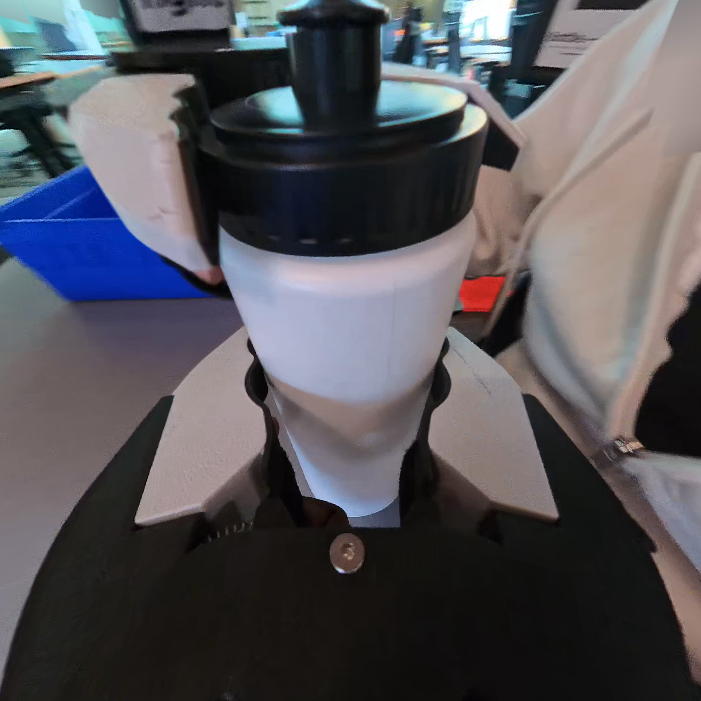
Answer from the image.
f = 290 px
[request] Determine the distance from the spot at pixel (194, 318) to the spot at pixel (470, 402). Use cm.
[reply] 33.0
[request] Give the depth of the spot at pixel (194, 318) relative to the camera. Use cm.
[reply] 33.3
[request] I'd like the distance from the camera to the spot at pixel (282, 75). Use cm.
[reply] 11.1
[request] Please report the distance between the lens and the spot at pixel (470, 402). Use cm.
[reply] 8.5
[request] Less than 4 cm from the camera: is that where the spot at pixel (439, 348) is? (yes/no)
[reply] no
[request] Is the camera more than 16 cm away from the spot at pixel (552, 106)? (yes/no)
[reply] yes
